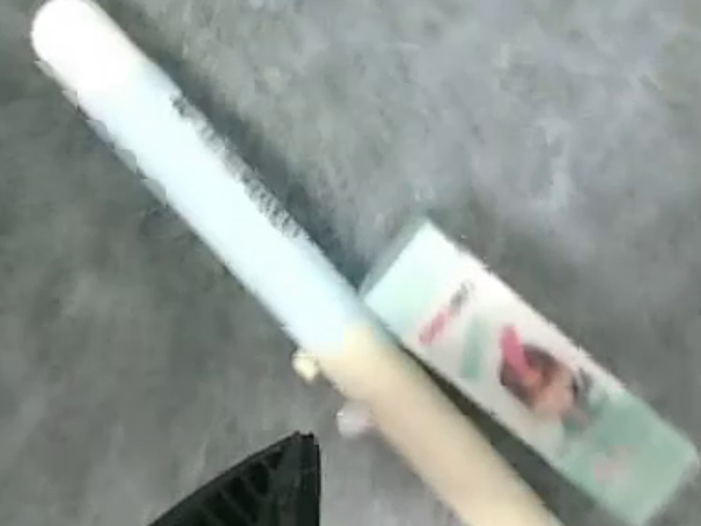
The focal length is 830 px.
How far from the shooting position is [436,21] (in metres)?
0.136

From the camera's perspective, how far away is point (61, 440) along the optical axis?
143 mm

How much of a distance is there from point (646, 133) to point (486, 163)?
0.027 m

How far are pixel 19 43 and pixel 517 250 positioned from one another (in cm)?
8.6

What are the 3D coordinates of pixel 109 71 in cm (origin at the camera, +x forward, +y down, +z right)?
(12.6, -2.8, -3.5)

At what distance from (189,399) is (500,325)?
5.5 cm

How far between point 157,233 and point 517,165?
60 mm

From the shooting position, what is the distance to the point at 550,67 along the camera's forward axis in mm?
137

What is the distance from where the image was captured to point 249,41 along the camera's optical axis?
13.6 centimetres

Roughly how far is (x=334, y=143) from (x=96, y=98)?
3.7 cm

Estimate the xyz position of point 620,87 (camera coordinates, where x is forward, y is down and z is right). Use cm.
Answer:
(13.8, -2.9, 4.4)

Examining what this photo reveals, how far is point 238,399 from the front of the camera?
143mm

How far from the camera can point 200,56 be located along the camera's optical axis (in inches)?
5.35

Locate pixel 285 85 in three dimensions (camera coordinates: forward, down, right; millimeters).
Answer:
(137, -28, -10)

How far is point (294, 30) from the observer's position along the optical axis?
13.6 centimetres

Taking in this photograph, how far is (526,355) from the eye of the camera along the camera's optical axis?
12.6 centimetres

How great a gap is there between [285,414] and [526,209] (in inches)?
2.14

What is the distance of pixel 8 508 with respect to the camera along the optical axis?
14.4cm
